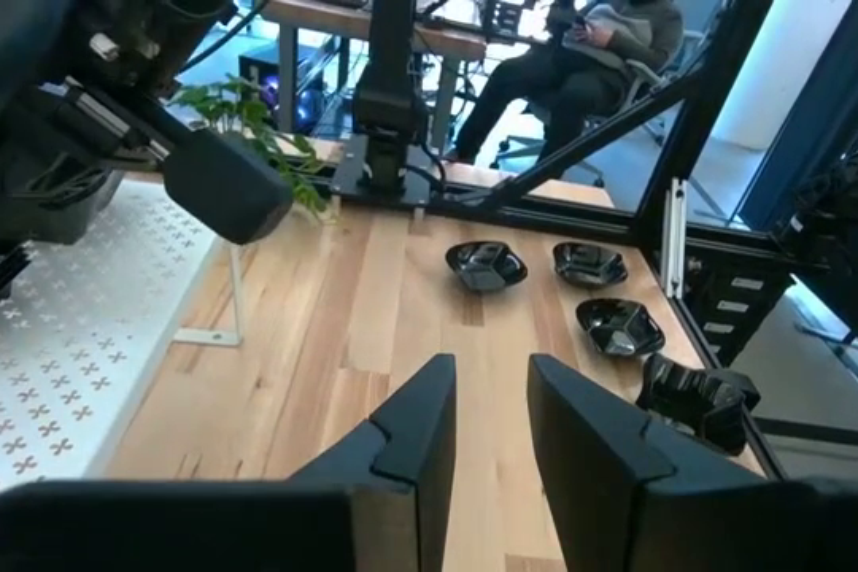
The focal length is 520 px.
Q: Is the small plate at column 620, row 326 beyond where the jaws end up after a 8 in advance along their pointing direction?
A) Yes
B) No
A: A
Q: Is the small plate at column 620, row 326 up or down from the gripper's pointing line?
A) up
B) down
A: B
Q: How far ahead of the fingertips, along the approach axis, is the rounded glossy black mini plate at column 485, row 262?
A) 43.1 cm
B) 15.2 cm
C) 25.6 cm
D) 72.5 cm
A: A
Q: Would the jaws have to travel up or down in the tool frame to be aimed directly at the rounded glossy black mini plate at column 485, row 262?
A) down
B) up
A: A
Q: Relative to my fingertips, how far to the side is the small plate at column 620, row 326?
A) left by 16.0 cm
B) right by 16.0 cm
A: B
